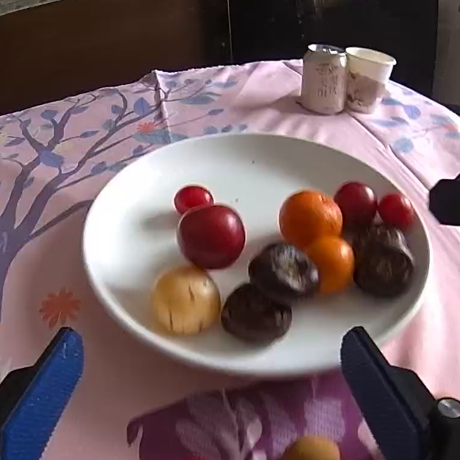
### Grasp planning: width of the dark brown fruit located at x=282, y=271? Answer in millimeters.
Approximately 36 millimeters.

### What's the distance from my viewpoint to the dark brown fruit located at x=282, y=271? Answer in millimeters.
About 202 millimeters.

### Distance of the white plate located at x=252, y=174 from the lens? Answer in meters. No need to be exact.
Approximately 0.35 meters.

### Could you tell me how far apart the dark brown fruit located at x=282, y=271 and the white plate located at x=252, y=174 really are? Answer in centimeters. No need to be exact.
Straight line: 17 centimeters.

